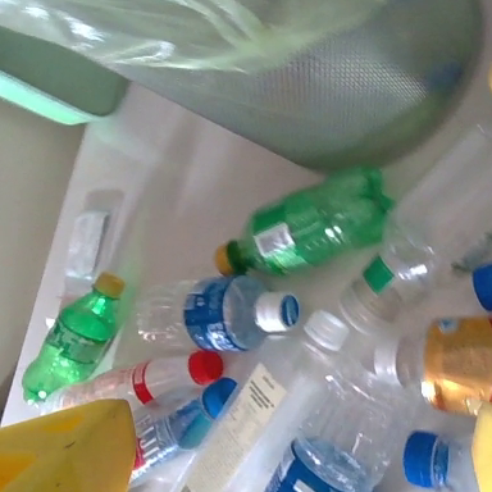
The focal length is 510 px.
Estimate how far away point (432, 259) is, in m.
0.32
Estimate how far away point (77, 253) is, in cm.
65.3
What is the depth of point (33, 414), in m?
0.63
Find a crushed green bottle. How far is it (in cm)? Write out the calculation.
Pixel: (76, 342)
Opposite edges: (43, 400), (115, 277)
Apparent size = √((115 − 43)² + (400 − 277)²) = 143 px
Physical size ≈ 15.6 cm
Distance from the camera = focal length × physical size / apparent size = 510 × 15.6 / 143 = 55.6 cm
